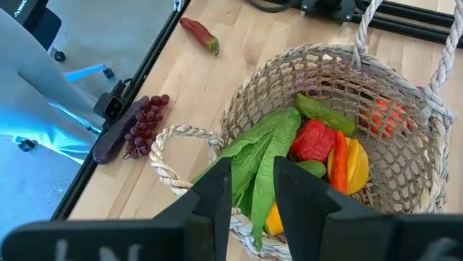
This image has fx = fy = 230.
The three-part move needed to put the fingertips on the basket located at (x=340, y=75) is 163 millimetres right, 8 millimetres up and 273 millimetres forward.
